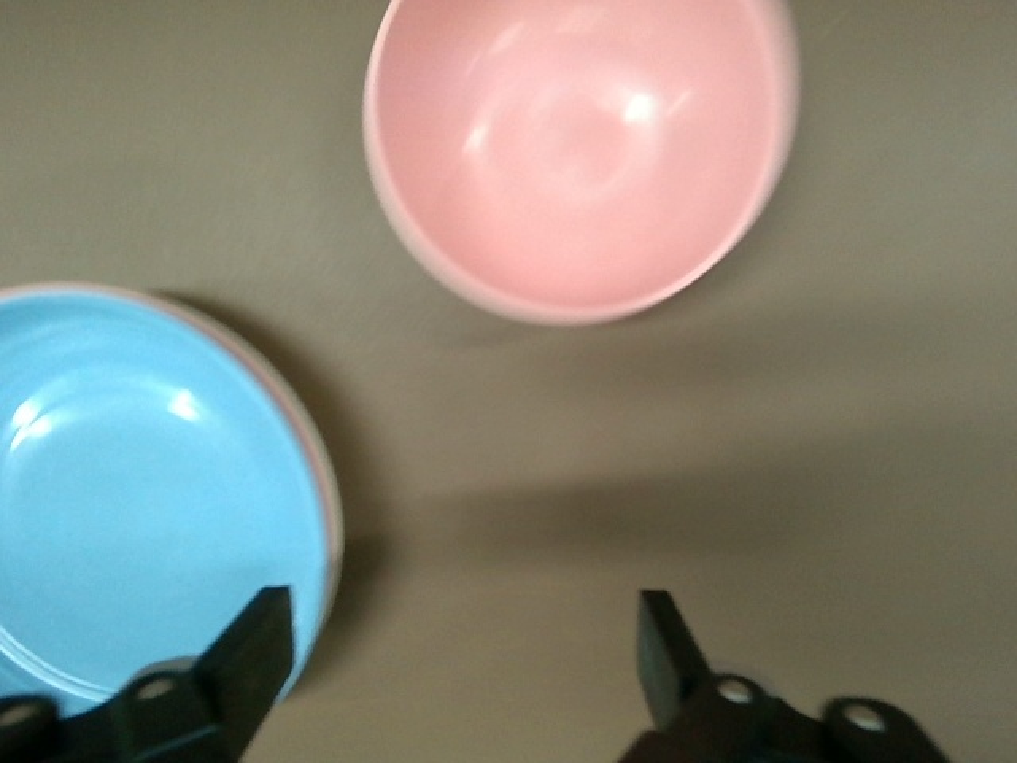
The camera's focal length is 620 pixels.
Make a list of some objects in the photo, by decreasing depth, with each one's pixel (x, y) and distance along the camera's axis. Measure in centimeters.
- blue bowl: [158, 474], 27.5 cm
- pink bowl: [545, 161], 24.2 cm

